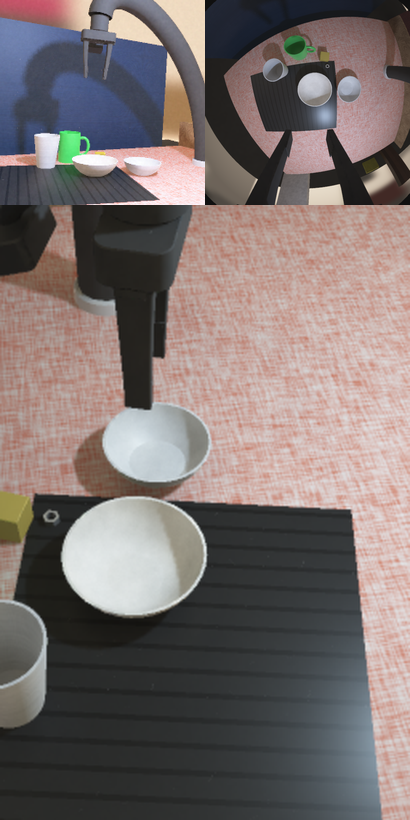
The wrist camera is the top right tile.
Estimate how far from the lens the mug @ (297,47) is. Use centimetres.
33.8 cm
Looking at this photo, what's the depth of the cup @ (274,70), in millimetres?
357 mm
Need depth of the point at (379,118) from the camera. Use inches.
17.2 in
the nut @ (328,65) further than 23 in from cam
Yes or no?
No
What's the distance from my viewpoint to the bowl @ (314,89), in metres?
0.398 m
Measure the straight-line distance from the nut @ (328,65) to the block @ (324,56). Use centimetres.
5.1 cm
